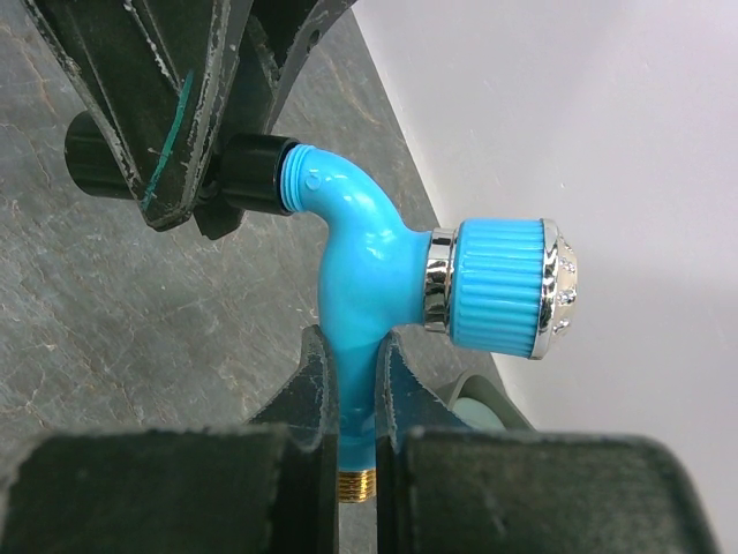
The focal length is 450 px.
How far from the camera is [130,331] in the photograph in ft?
1.198

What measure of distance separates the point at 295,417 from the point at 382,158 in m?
0.653

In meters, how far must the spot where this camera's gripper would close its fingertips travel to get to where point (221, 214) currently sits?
0.064

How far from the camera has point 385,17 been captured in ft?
2.506

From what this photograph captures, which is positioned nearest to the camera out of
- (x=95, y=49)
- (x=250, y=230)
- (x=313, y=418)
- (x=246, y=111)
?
(x=313, y=418)

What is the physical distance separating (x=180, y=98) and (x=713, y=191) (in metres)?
0.647

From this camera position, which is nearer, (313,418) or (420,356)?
(313,418)

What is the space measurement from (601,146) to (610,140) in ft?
0.043

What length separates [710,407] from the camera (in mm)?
604

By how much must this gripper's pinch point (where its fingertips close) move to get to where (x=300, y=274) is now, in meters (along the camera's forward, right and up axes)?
(0.362, -0.074, 0.025)

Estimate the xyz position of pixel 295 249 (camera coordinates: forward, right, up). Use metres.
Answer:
(0.517, -0.082, 0.032)

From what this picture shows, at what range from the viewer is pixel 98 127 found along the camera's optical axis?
125 millimetres

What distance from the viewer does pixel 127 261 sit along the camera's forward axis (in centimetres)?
38.0

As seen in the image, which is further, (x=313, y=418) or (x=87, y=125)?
(x=87, y=125)

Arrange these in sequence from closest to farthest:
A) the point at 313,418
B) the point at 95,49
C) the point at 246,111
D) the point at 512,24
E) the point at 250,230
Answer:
the point at 313,418 < the point at 95,49 < the point at 246,111 < the point at 250,230 < the point at 512,24

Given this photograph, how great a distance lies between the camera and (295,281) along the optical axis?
1.648ft

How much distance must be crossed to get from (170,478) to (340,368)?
0.254ft

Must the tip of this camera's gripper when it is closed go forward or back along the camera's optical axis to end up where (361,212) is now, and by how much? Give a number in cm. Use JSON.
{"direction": "back", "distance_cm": 2.3}

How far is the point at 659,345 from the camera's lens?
0.625 meters

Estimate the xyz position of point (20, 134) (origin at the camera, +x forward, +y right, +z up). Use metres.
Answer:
(0.351, -0.273, 0.113)

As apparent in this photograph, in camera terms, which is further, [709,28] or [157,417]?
[709,28]

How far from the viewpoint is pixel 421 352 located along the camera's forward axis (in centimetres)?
62.1

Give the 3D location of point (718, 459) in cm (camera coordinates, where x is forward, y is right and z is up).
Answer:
(61.1, 48.1, -24.9)

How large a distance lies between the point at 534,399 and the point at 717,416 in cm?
24.6

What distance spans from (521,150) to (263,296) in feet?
1.490

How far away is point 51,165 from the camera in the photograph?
360mm

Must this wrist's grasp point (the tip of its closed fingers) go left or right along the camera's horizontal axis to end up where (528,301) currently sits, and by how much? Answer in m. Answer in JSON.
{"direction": "right", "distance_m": 0.040}
